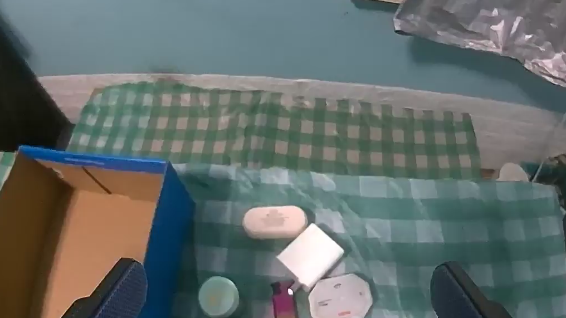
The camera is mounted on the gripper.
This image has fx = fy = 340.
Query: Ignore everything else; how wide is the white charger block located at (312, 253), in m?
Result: 0.059 m
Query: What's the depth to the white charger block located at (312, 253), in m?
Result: 0.370 m
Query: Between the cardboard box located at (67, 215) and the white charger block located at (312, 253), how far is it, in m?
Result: 0.346 m
